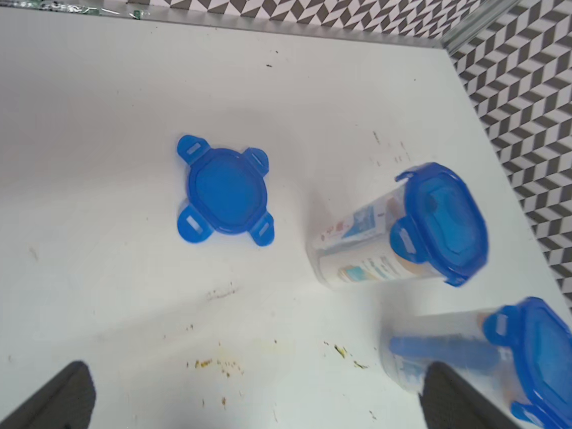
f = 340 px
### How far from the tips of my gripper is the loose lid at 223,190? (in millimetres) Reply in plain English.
The loose lid at 223,190 is 252 millimetres away.

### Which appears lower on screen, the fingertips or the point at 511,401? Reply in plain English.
In the picture, the point at 511,401 appears lower than the fingertips.

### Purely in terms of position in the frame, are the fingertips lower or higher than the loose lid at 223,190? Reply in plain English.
The fingertips are lower in the frame.

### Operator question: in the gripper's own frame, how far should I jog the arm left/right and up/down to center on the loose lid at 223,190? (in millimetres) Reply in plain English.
Move 17 millimetres left and 77 millimetres down.

